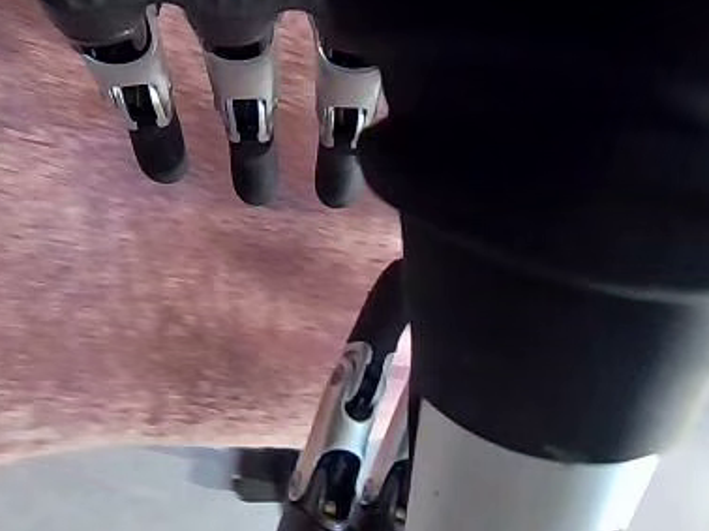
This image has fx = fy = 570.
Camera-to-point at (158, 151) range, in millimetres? 175 mm
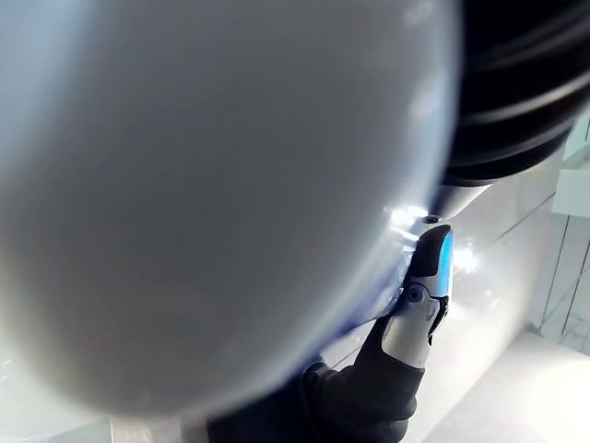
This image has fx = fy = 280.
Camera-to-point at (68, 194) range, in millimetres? 97 mm
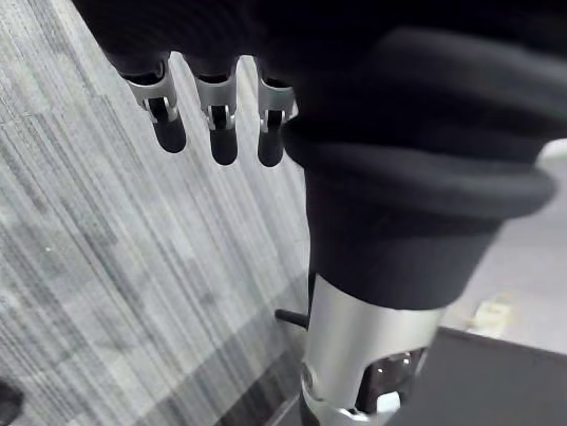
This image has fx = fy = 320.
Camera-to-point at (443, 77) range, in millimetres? 46 mm
